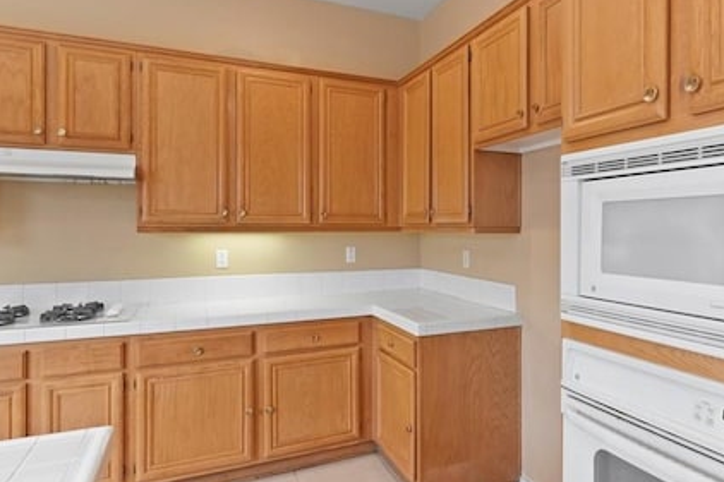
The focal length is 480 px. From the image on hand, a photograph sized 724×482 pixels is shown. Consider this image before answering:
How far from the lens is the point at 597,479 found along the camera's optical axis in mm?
1225

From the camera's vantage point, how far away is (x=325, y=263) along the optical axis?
349 cm

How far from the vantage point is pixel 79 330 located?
2.52m

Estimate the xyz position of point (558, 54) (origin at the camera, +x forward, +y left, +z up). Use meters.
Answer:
(1.79, -0.78, 0.74)

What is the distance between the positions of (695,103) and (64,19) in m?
3.28

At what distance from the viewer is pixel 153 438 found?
8.68ft

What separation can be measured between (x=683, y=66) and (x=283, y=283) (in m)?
2.77

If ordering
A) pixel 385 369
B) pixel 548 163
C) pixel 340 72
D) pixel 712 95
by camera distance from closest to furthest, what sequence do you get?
pixel 712 95 < pixel 548 163 < pixel 385 369 < pixel 340 72

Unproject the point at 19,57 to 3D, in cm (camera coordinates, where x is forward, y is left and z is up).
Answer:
(263, 168, 92)

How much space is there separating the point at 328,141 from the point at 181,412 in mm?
1764

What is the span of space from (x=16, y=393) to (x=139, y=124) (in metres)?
1.44

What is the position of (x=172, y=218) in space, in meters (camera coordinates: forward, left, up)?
(2.84, 1.03, 0.13)

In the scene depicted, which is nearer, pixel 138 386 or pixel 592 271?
pixel 592 271

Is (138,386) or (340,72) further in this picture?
(340,72)

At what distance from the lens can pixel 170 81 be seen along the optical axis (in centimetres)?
283

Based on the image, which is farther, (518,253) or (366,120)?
(366,120)

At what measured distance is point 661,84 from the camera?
105cm

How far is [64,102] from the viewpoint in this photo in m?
2.68

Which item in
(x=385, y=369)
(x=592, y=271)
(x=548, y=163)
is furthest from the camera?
(x=385, y=369)

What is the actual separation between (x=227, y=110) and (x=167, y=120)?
0.33 m

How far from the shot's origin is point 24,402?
8.15 feet

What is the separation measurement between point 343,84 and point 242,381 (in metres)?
1.91

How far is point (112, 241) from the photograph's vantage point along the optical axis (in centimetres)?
307
